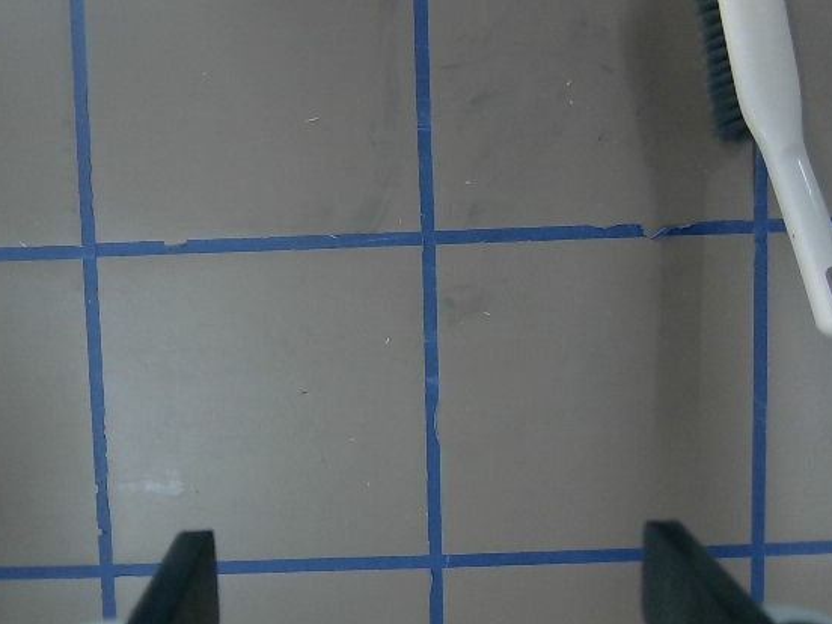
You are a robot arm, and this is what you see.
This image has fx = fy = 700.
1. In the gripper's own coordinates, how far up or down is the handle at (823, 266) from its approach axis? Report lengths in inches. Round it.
up 2
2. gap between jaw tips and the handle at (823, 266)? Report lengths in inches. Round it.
15
